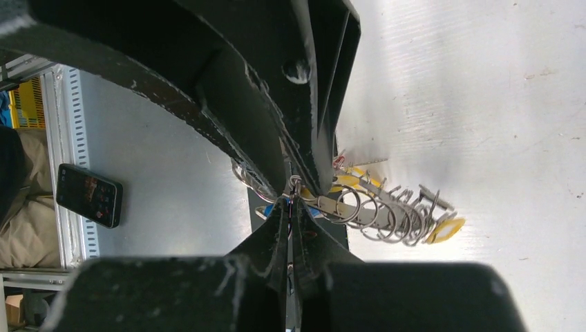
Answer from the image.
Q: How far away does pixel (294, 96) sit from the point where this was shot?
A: Approx. 9.0 centimeters
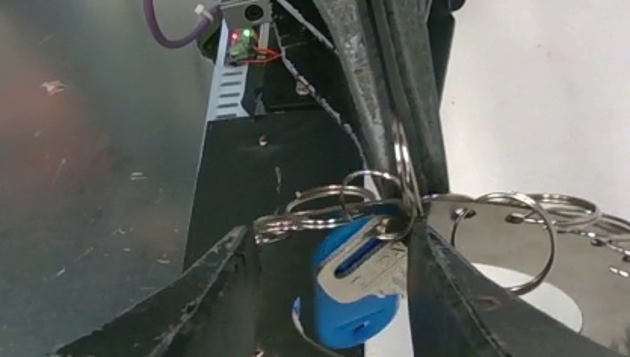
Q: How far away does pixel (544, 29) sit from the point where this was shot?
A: Approx. 50.9 centimeters
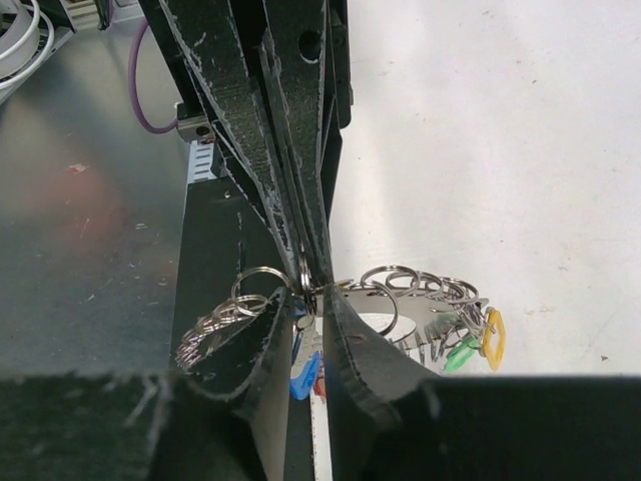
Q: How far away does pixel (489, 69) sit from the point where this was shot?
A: Approx. 50.1 centimeters
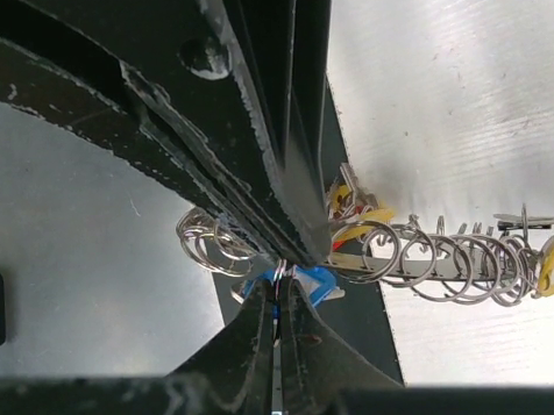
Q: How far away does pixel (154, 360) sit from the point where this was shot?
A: Approx. 42.4 centimeters
